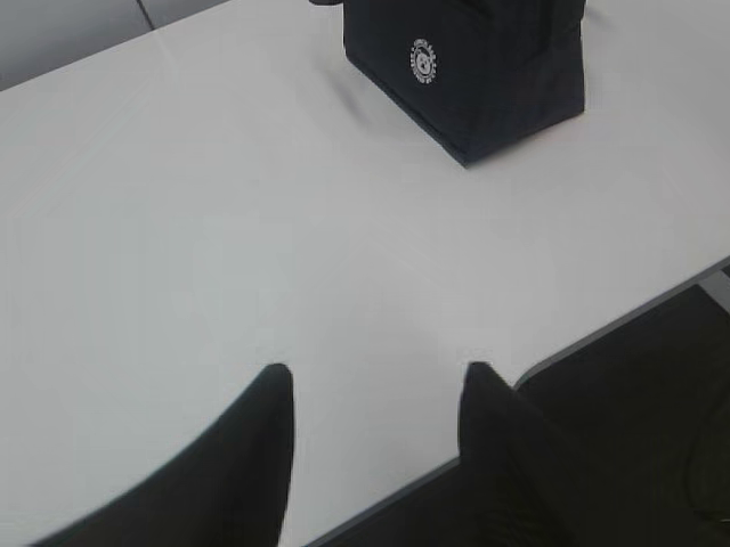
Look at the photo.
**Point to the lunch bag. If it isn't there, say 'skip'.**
(x=479, y=70)

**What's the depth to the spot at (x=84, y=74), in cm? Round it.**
65 centimetres

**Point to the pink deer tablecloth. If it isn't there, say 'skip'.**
skip

